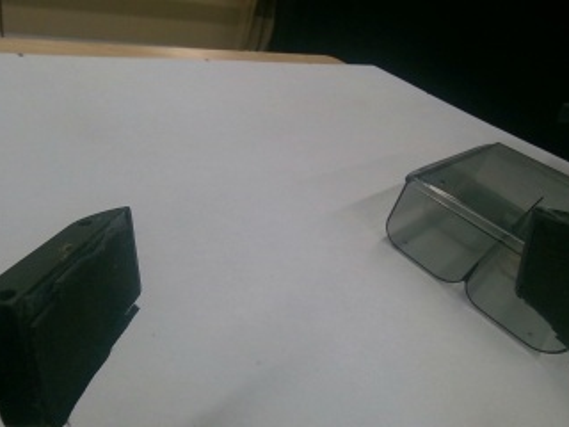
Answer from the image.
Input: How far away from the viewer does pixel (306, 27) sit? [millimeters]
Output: About 1523 mm.
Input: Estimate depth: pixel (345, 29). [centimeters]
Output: 131.2 cm, roughly.
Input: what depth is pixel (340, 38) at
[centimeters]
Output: Maybe 134.0 cm.
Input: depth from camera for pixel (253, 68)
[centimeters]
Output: Depth: 51.6 cm.
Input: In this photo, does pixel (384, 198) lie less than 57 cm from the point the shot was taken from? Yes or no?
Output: Yes
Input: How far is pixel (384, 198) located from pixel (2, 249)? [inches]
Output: 10.0 in
